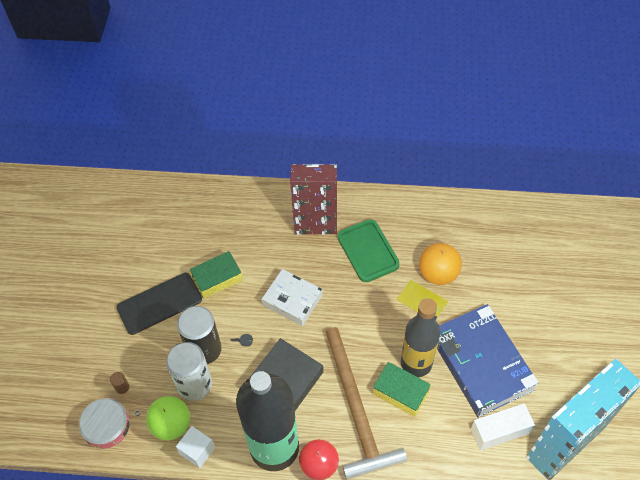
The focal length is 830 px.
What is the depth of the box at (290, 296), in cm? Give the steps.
Actual span ≈ 9.5 cm
Endpoints: (271, 286), (313, 308)
Span in pixels = √((313 − 271)² + (308 − 286)²) = 47 px
Distance from the camera = focal length × actual span ÷ span in pixels = 830 × 9.5 ÷ 47 = 167.8 cm
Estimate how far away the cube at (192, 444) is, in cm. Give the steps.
Actual span ≈ 5.4 cm
Endpoints: (183, 437), (208, 456)
Span in pixels = √((208 − 183)² + (456 − 437)²) = 31 px
Distance from the camera = focal length × actual span ÷ span in pixels = 830 × 5.4 ÷ 31 = 144.6 cm
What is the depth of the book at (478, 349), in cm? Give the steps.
Actual span ≈ 18.0 cm
Endpoints: (459, 317), (509, 402)
Span in pixels = √((509 − 459)² + (402 − 317)²) = 99 px
Distance from the camera = focal length × actual span ÷ span in pixels = 830 × 18.0 ÷ 99 = 150.9 cm
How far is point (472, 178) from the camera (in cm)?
282.7
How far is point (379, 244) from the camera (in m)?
1.688
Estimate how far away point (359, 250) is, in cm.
168.2
